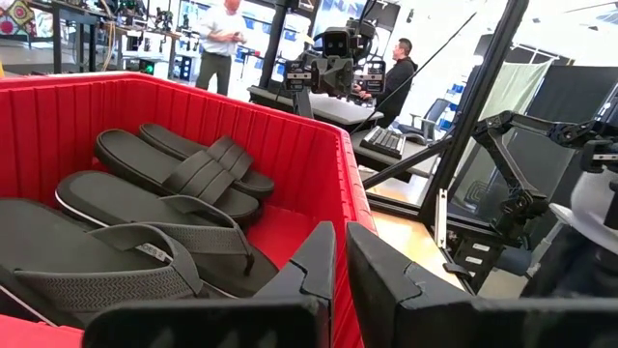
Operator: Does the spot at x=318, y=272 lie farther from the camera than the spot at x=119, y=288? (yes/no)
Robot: no
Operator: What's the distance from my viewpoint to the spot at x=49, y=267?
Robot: It's roughly 28.5 cm from the lens.
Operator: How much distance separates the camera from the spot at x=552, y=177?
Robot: About 177.6 cm.
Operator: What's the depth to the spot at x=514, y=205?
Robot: 83.2 cm from the camera.
